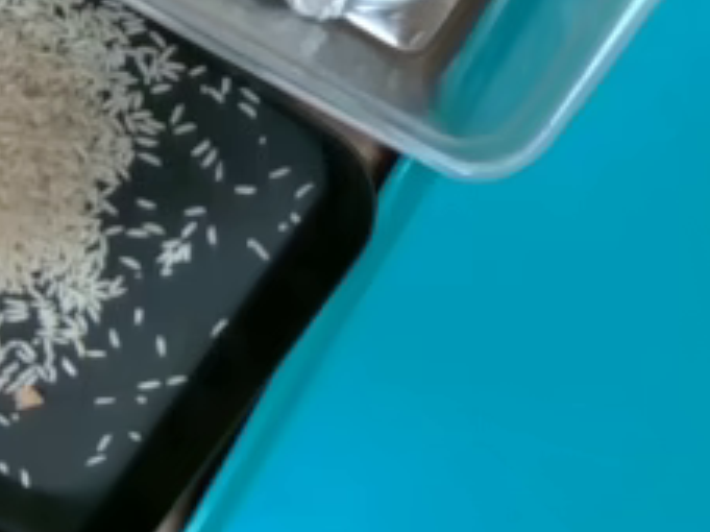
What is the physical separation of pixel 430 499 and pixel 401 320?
6.9cm

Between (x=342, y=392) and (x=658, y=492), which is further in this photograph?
(x=658, y=492)

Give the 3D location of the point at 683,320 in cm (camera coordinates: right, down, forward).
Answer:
(11.5, 1.9, 35.3)

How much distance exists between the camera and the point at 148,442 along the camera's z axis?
34.5 centimetres

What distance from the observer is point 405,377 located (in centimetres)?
34.8

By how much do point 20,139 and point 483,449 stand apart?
0.184m

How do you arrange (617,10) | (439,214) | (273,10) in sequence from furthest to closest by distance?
1. (439,214)
2. (273,10)
3. (617,10)

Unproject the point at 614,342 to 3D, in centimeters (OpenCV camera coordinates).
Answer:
(9.0, 2.6, 35.3)

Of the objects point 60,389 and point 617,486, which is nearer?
point 60,389

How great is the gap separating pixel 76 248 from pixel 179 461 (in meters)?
0.075

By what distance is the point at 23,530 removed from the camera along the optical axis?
35.1 cm

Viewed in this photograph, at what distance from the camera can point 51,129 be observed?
0.306 m

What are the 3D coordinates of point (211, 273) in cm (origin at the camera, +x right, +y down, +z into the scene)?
(-4.5, 0.2, 32.8)

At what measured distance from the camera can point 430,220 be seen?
1.082 feet

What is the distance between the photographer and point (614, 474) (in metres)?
0.371

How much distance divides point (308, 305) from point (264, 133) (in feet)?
0.180

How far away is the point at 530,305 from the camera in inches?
13.56

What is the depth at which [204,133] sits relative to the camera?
31.2 centimetres

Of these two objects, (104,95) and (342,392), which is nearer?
(104,95)

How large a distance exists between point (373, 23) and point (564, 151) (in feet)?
0.262

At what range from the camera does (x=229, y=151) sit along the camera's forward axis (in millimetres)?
315

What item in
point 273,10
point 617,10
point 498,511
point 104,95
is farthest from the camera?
point 498,511

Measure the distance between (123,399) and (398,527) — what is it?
4.17 inches
